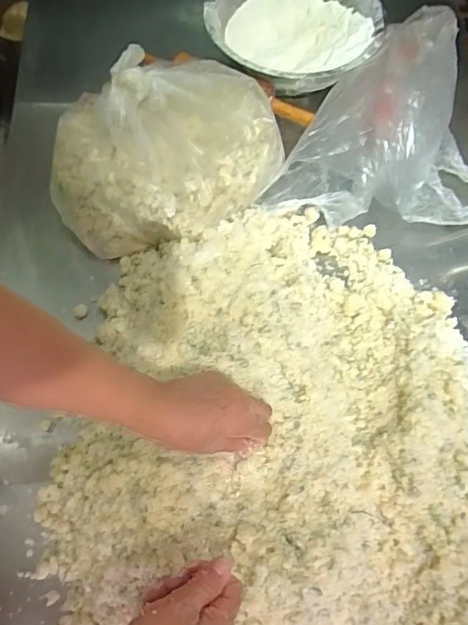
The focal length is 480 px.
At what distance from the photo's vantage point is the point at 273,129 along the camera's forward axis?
0.690m

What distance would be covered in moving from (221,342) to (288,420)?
0.380ft

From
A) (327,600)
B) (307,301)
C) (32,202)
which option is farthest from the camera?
(32,202)

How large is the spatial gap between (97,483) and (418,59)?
0.758 m

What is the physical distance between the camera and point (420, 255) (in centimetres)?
72.6

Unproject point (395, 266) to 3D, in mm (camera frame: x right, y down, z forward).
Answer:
(224, -60, 701)

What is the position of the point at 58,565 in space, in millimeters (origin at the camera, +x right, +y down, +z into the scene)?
(-192, 276, 476)

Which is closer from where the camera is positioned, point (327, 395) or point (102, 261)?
point (327, 395)

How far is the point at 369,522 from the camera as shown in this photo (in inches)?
19.17

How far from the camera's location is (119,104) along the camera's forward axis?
63.2cm

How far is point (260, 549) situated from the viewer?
17.15 inches

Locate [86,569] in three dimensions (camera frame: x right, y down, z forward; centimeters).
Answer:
(-15.7, 27.4, 46.6)

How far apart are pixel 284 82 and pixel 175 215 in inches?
12.05

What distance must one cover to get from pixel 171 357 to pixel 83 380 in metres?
0.199

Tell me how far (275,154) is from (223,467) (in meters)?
0.430

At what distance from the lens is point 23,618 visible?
1.489ft

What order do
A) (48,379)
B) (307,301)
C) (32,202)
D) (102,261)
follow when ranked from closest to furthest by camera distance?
(48,379) → (307,301) → (102,261) → (32,202)

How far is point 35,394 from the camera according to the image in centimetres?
34.3

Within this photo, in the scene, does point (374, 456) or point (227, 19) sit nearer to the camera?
point (374, 456)

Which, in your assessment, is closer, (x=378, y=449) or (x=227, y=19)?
(x=378, y=449)

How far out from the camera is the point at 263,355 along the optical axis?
0.551 metres

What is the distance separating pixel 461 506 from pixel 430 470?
2.44 inches

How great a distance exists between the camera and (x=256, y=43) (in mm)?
903
